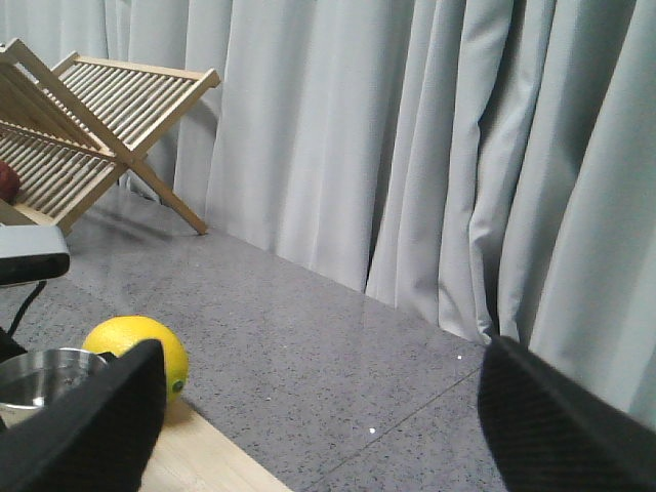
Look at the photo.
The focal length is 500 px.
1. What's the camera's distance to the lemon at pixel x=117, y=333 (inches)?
14.2 inches
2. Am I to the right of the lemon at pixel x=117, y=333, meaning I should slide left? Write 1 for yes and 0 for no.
1
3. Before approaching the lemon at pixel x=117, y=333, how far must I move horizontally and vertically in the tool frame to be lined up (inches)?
left by 5.9 inches, then down by 4.8 inches
